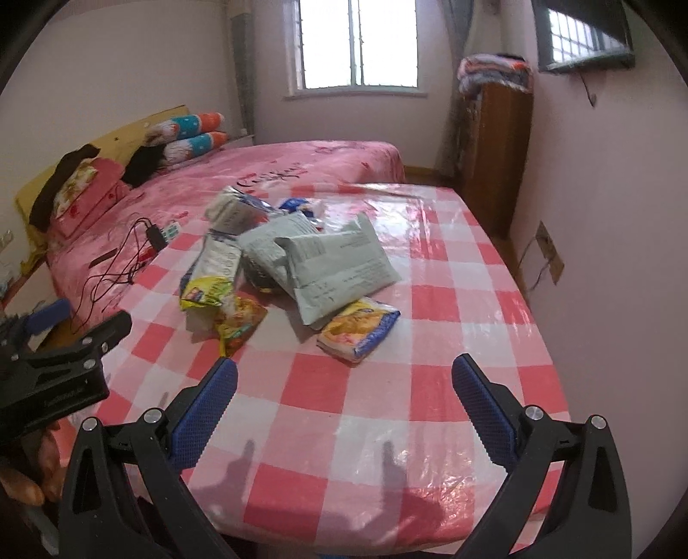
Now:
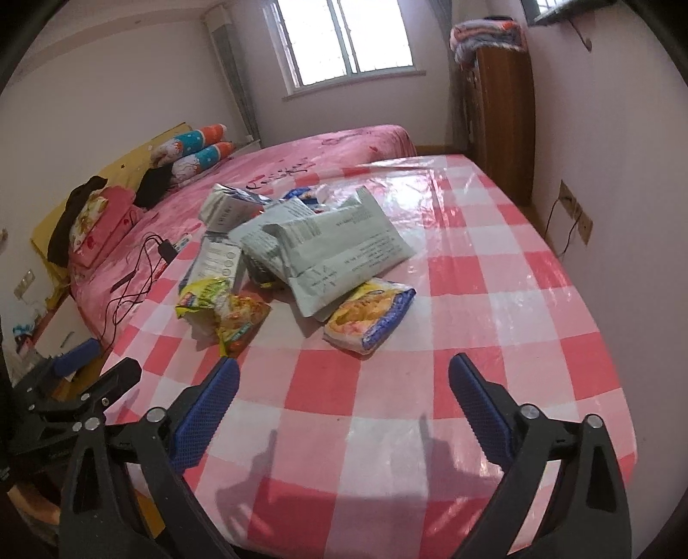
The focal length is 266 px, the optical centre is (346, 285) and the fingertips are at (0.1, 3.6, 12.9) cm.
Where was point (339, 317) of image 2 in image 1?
[333, 328]
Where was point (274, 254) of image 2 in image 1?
[280, 264]
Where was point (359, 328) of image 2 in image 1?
[352, 340]
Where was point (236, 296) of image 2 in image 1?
[239, 297]
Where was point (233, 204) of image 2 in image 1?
[241, 208]
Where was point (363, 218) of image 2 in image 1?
[361, 243]
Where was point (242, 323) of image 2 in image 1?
[243, 323]
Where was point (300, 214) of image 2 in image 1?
[305, 230]
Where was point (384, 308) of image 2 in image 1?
[373, 325]
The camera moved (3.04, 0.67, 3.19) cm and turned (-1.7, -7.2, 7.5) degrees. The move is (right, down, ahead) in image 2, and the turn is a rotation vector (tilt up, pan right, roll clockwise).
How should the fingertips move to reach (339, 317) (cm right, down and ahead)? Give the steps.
Match in image 1: (333, 328)
Lens distortion: small
With the camera's turn undone = (333, 328) rotated by (1.7, 7.2, -7.5) degrees = (372, 319)
Disparity in x = 372 - 339 = 33 px
Pixels from centre = 372 - 346 = 26 px
Depth = (focal length × move right - pixels from centre × move ahead) / disparity = (266 × 3.04 - 26 × 3.19) / 33 = (808.64 - 82.94) / 33 = 725.7 / 33 = 22.0 cm
Right of the camera = (x - centre x) × depth / focal length = (339 - 346) × 22.0 / 266 = -0.6 cm
Down from the camera = (y - centre y) × depth / focal length = (317 - 285) × 22.0 / 266 = 2.6 cm
From the fingertips = (right, down, depth) - fingertips = (-0.6, 2.6, 22.0) - (0.1, 3.6, 12.9) = (-0.7, -1.0, 9.1) cm
Would the fingertips close on that exact spot? no
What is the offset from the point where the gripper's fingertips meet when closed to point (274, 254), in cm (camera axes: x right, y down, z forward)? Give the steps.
Match in image 1: (280, 264)
Lens distortion: small
With the camera's turn undone = (280, 264) rotated by (1.7, 7.2, -7.5) degrees = (312, 263)
Disparity in x = 312 - 274 = 38 px
Pixels from centre = 312 - 346 = -34 px
Depth = (focal length × move right - pixels from centre × move ahead) / disparity = (266 × 3.04 - (-34) × 3.19) / 38 = (808.64 - (-108.46)) / 38 = 917.1 / 38 = 24.1 cm
Right of the camera ≈ -6.7 cm
Down from the camera ≈ -2.8 cm
From the fingertips = (right, down, depth) - fingertips = (-6.7, -2.8, 24.1) - (0.1, 3.6, 12.9) = (-6.8, -6.4, 11.2) cm
Would the fingertips close on that exact spot? no
